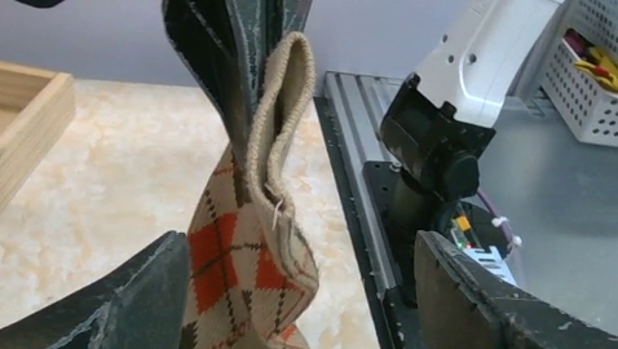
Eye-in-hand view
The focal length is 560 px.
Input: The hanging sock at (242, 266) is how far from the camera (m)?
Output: That's 0.21m.
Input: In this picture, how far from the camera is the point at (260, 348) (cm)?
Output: I'd say 23cm.
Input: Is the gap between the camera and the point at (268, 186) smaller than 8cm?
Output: nope
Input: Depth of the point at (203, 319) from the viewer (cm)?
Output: It's about 23cm away.
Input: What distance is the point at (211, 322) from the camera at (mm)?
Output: Roughly 232mm from the viewpoint.
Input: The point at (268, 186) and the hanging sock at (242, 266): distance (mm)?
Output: About 56mm, straight-line.
